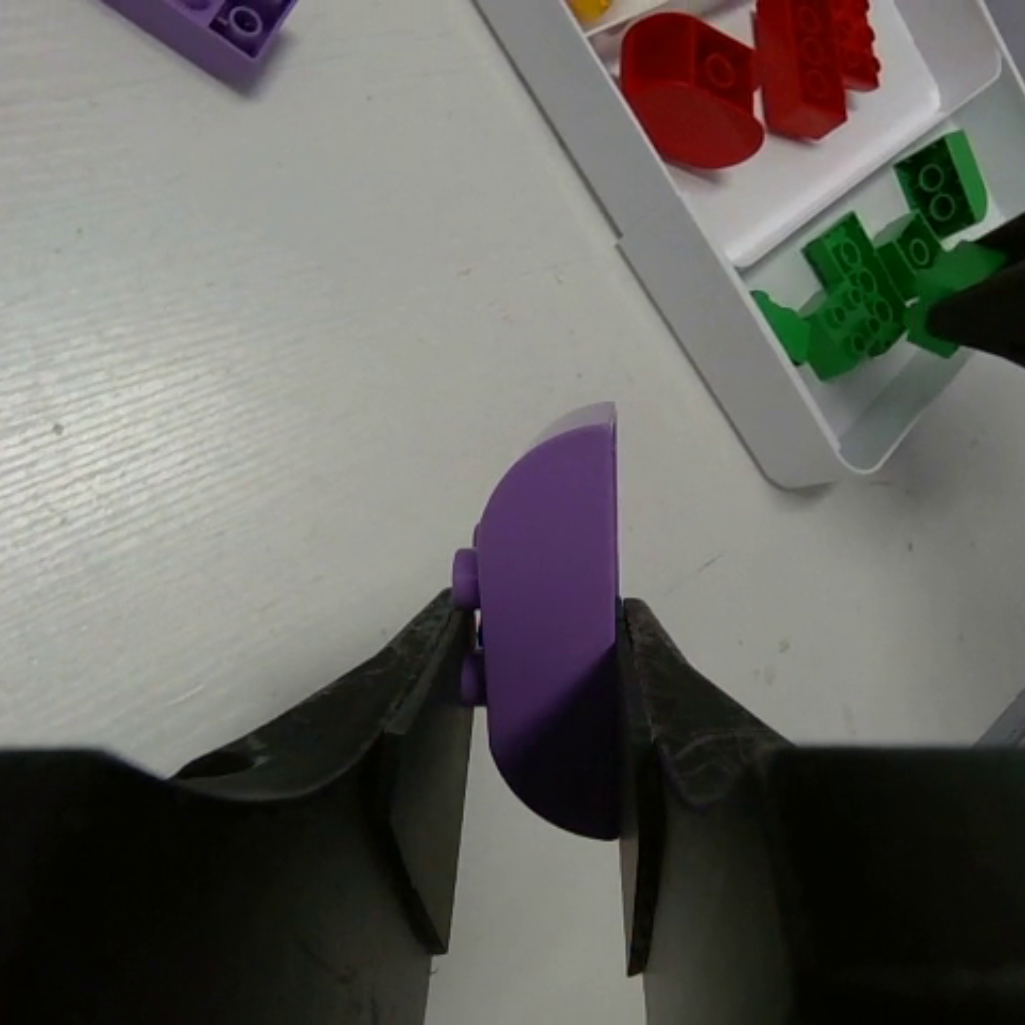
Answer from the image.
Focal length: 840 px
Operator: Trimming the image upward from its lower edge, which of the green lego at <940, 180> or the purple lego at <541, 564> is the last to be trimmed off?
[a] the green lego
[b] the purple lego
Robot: a
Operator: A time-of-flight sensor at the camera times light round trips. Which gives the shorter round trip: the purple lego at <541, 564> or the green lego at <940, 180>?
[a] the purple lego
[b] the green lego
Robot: a
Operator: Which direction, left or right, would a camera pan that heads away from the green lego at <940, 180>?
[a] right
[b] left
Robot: b
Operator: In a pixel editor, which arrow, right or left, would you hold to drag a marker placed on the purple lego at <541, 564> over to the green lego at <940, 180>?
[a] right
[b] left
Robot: a
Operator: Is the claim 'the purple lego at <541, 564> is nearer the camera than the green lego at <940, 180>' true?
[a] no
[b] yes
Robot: b
